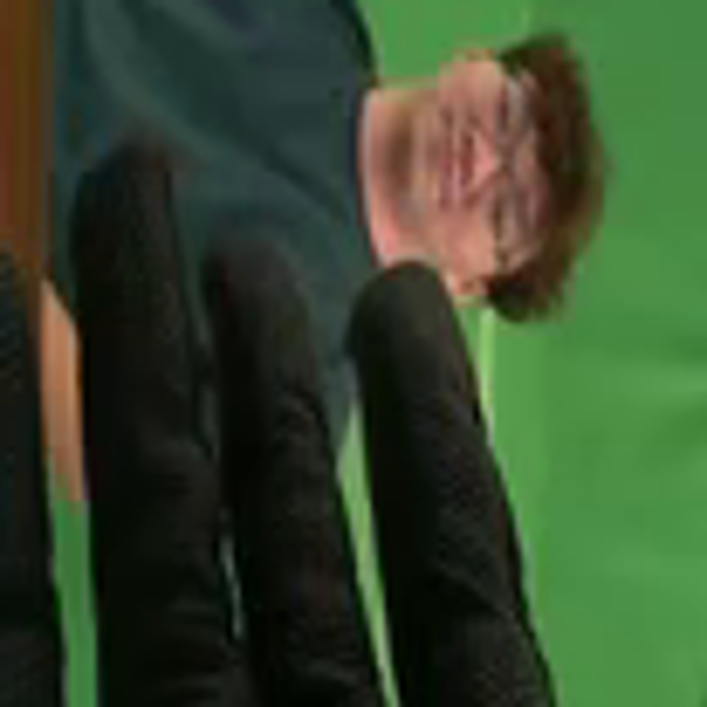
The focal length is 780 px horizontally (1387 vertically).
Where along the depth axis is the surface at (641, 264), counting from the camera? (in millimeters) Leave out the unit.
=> 1527
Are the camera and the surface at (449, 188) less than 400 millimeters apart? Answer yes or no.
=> No.
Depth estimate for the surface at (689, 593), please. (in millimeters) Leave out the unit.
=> 1501
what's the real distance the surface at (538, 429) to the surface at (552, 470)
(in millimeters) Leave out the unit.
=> 51
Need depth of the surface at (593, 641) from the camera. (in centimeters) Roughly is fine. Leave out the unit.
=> 148
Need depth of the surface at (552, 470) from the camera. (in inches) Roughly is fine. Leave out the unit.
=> 59
